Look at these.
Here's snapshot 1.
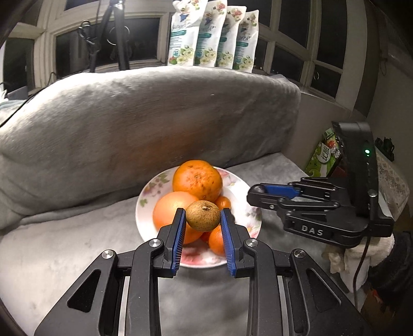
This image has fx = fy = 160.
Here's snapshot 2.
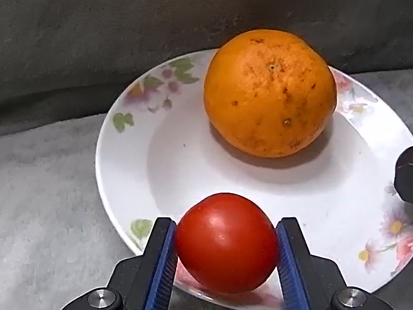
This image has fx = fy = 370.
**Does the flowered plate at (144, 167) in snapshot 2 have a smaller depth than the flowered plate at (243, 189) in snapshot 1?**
yes

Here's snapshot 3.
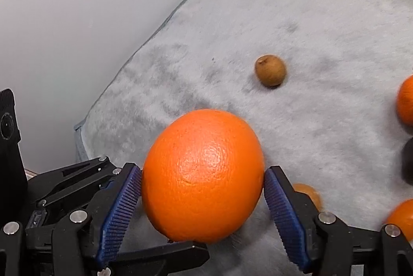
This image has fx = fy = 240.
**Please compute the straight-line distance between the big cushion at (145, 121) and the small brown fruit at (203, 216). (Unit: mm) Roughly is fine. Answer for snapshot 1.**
around 142 millimetres

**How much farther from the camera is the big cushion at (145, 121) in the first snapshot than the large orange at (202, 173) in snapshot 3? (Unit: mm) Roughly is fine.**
81 millimetres

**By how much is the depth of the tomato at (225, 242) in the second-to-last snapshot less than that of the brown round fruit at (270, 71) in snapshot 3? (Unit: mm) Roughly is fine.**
79 millimetres

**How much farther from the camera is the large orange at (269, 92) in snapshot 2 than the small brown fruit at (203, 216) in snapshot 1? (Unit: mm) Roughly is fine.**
75 millimetres

